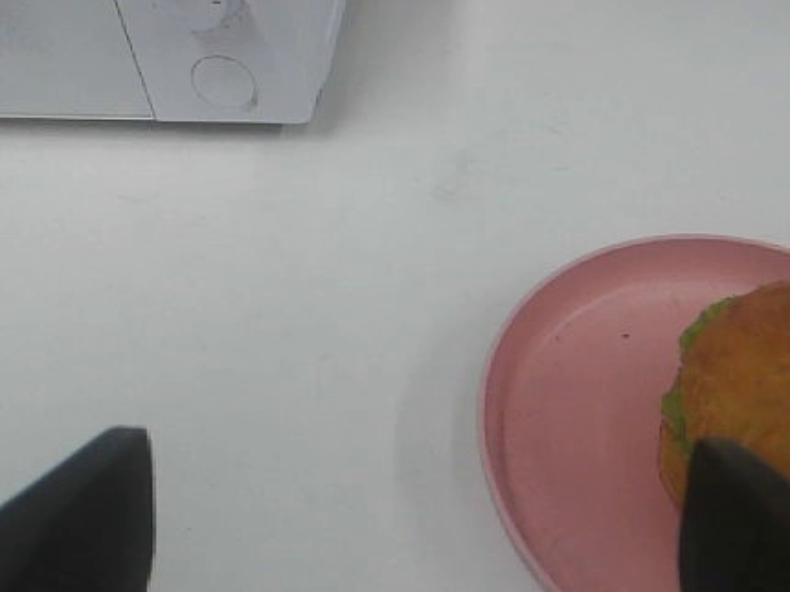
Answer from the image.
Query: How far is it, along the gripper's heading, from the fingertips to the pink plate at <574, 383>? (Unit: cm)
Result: Roughly 26.2 centimeters ahead of the tips.
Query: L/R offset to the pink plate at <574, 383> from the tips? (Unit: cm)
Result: Best guess: 7.2 centimeters right.
